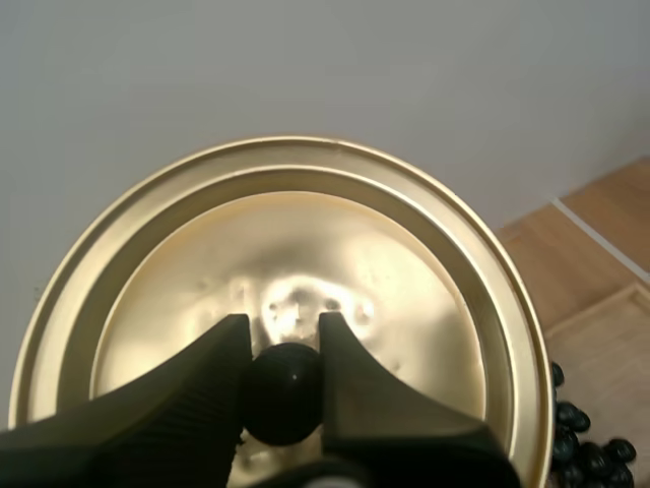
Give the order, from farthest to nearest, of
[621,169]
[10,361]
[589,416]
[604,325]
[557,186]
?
[621,169] > [557,186] > [604,325] > [589,416] > [10,361]

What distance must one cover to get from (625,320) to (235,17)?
1.632 ft

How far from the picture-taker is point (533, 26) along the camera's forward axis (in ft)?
1.017

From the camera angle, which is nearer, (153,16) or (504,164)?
(153,16)

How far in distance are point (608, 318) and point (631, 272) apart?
0.271 ft

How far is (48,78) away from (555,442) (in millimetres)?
451

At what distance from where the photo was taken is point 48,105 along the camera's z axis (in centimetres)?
19.9

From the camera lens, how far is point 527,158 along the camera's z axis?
453mm

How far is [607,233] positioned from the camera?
524 millimetres

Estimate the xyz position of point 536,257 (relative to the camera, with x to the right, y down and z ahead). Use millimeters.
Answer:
(269, 19, 516)

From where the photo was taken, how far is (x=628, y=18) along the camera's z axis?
35.5 cm

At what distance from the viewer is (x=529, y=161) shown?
460 millimetres

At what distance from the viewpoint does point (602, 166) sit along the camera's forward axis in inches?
22.15

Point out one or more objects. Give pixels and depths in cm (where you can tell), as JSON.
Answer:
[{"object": "lid", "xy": [284, 295]}, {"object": "grapes", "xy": [589, 447], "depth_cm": 34.0}]

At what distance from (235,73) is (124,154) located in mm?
82

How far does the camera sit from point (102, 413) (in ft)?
0.211

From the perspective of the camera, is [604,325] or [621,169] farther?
[621,169]

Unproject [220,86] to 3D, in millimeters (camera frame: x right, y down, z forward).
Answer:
(-66, -93, 234)
